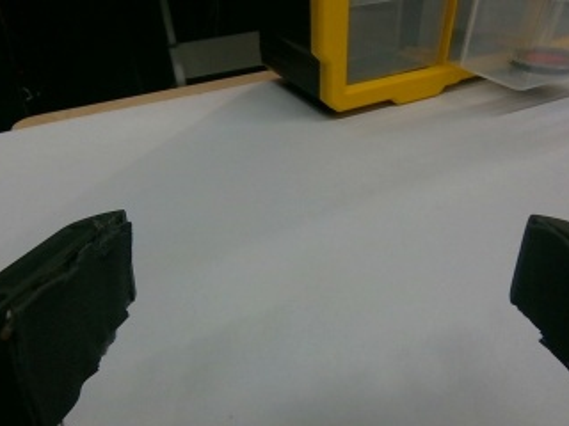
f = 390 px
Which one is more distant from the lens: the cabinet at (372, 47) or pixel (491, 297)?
The cabinet at (372, 47)

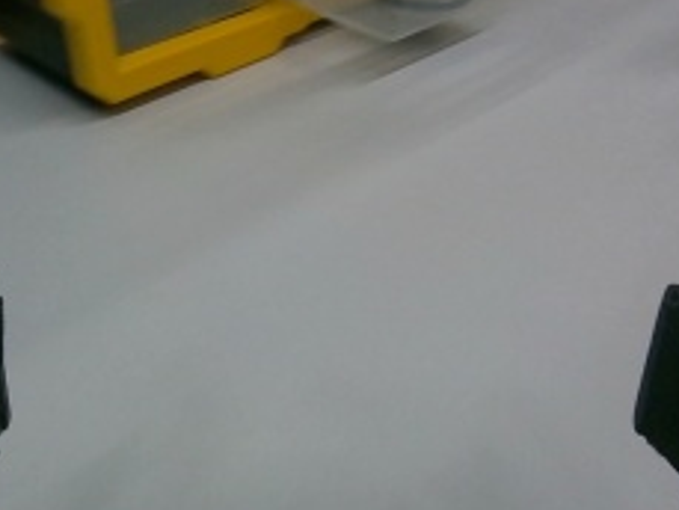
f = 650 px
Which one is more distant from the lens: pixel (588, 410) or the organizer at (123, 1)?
The organizer at (123, 1)

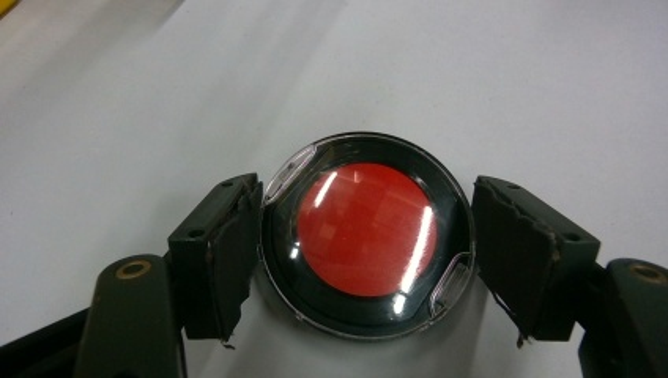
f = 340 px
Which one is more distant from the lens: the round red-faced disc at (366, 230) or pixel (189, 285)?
The round red-faced disc at (366, 230)

